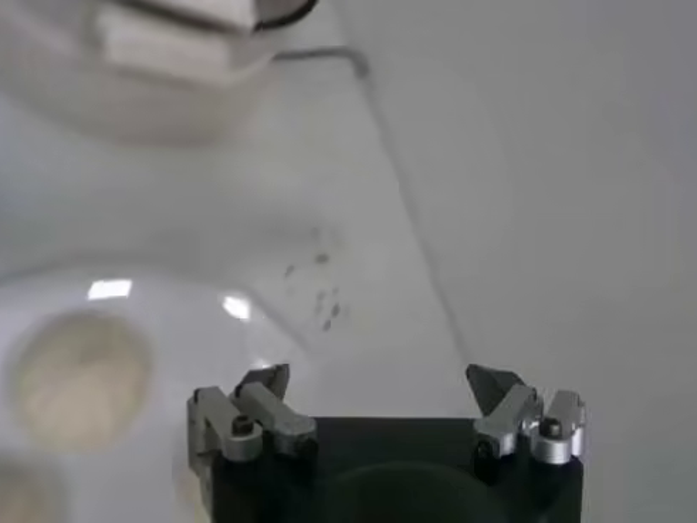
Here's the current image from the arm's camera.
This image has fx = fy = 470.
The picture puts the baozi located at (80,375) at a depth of 12 inches.
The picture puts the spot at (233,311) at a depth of 15 inches.
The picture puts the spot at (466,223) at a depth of 21 inches.
